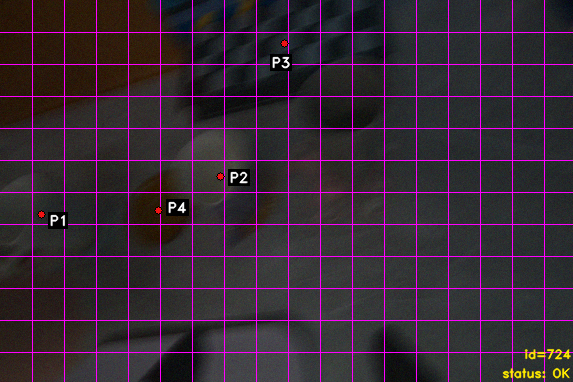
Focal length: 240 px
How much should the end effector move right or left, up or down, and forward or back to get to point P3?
Left 0.000 metres; up 0.124 metres; forward 0.366 metres
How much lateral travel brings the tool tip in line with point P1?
Left 0.309 metres
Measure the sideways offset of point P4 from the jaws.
Left 0.195 metres
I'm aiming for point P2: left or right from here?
Left
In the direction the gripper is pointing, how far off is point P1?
Approximately 0.209 metres
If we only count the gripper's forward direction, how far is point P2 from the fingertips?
Approximately 0.258 metres
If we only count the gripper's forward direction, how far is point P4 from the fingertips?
Approximately 0.268 metres
